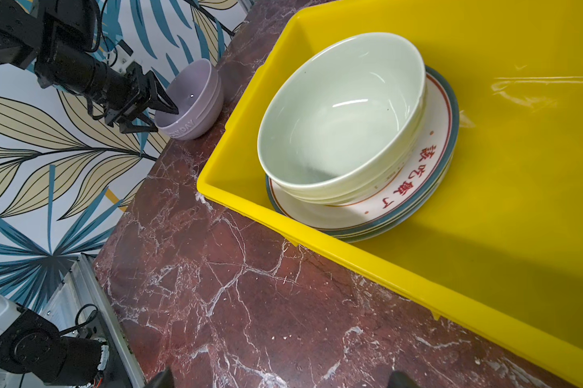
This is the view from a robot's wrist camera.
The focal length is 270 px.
### In camera terms, the target is the plates near x=416, y=194: what left/right, up/down and forward/back move should the pale green bowl near x=337, y=115 make to get there? Measure in centimeters.
5.2 to the right, 8.6 down and 6.2 back

### Answer farther or closer: relative to the camera, which way must the plates near x=416, y=194 move to reach the yellow bin near x=483, y=311?
closer

### Compared to the yellow bin near x=483, y=311, does the pale green bowl near x=337, y=115 lie to the left or the right in this wrist-camera image?
left

